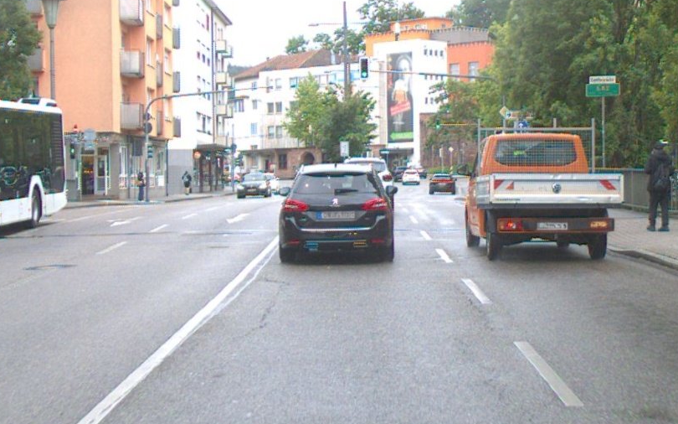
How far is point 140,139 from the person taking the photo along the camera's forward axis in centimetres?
7888

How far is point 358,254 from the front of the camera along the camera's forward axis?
71.7 feet

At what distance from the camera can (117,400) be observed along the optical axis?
8843mm

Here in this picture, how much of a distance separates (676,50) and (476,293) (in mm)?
18389

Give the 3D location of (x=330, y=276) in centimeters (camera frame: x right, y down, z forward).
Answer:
(-11, 80, 1775)

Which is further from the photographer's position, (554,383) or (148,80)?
(148,80)

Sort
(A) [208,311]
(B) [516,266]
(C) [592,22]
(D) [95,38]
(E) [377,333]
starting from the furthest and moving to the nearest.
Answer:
(D) [95,38] > (C) [592,22] > (B) [516,266] > (A) [208,311] > (E) [377,333]

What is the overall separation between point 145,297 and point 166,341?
166 inches

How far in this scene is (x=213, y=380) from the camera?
385 inches

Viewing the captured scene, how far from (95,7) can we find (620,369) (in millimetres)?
66690

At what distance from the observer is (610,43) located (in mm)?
58139

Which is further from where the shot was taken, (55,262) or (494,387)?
(55,262)

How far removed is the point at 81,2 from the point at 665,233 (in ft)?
179

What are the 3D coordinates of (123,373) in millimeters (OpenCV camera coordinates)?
(-1565, 1116, 9954)

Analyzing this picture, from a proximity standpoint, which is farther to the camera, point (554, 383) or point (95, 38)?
point (95, 38)

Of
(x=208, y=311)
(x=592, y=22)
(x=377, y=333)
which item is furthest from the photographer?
(x=592, y=22)

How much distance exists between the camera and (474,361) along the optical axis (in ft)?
34.0

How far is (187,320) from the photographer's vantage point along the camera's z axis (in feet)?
43.9

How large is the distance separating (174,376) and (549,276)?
326 inches

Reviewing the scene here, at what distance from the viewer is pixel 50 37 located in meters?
73.8

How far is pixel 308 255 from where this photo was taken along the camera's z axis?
21.7 meters

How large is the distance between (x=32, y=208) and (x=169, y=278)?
1459 cm

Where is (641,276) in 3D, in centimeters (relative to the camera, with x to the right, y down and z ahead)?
(380, 78, 1687)
